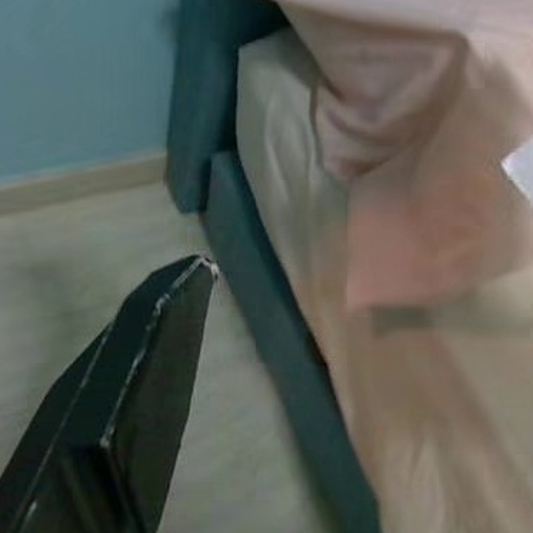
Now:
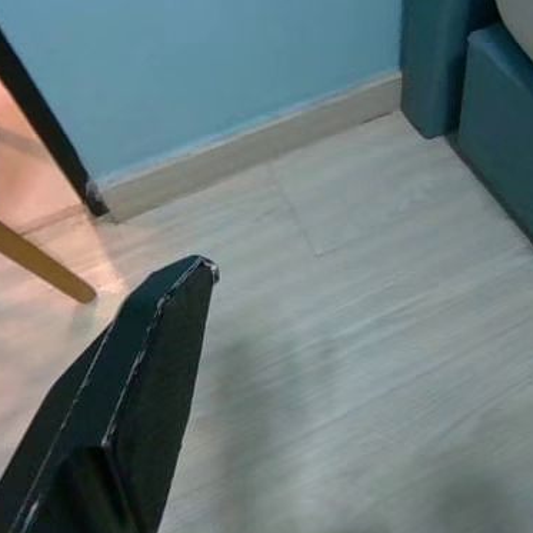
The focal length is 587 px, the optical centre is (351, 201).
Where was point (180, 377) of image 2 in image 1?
on the gripper
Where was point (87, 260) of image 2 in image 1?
out of view
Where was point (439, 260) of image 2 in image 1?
hidden
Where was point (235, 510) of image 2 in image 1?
out of view
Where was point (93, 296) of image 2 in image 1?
out of view
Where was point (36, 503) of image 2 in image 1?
on the gripper
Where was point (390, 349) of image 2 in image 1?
hidden
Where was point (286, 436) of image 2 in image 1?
out of view
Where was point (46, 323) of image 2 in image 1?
out of view
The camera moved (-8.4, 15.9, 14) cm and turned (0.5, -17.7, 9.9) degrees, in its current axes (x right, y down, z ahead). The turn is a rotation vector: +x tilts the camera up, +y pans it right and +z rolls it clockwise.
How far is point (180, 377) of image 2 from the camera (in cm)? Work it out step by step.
In image 1: it moves with the camera, so can't triangulate
Depth by eye ≈ 8.9 cm
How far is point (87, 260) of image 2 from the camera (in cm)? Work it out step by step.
In image 1: out of view, so can't triangulate
Depth by eye ≈ 83.1 cm
